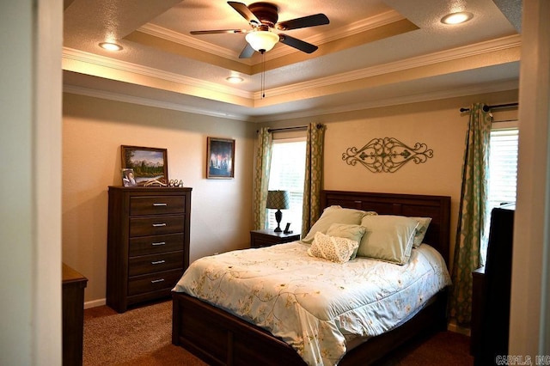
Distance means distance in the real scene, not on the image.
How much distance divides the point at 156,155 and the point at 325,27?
2.57 m

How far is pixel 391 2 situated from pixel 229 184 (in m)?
3.61

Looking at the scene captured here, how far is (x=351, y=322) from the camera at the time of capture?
2260mm

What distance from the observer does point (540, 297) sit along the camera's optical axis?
89 centimetres

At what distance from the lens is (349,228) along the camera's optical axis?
3428 millimetres

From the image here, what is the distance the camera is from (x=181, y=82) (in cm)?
396

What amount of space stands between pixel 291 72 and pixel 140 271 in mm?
2710

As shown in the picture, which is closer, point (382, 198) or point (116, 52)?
point (116, 52)

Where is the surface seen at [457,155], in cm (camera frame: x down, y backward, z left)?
(-27, -354, -181)

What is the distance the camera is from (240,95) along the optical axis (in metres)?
4.58

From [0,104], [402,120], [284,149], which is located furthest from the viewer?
[284,149]

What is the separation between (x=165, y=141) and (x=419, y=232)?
10.4ft

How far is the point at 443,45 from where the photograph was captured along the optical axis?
288 centimetres

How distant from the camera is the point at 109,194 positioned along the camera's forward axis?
403 cm

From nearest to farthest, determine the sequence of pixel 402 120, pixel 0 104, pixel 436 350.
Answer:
pixel 0 104 < pixel 436 350 < pixel 402 120

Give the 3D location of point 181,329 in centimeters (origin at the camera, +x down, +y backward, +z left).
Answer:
(127, -310, 81)

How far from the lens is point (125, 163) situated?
13.5 ft

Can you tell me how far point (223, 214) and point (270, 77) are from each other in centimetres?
220

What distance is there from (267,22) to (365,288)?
6.58 ft

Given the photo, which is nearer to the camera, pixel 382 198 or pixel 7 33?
pixel 7 33

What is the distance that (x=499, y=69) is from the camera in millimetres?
2902

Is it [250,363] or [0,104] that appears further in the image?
[250,363]

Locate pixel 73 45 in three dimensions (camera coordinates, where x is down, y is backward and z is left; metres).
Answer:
(-1.17, -3.01, 1.70)
